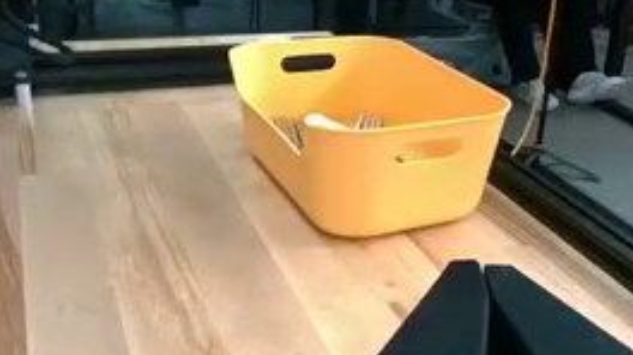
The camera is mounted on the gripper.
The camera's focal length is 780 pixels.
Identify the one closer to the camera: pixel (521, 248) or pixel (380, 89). pixel (521, 248)
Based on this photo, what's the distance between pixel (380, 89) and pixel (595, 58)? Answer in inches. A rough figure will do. 127 inches
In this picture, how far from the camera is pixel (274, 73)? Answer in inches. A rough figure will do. 25 inches
